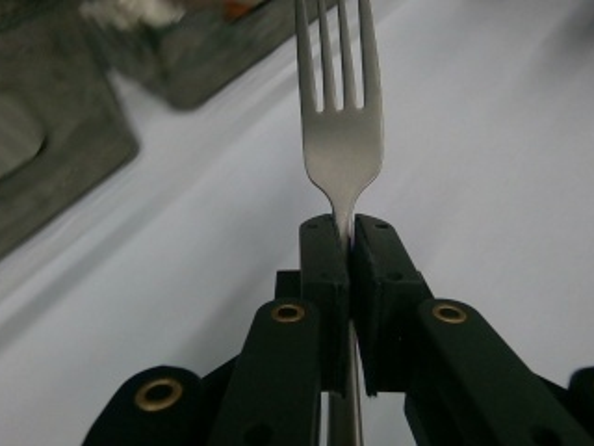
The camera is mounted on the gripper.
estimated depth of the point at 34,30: 4.9 in
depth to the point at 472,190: 7.1 in
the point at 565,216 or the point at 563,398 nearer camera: The point at 563,398
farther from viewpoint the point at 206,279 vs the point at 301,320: The point at 206,279
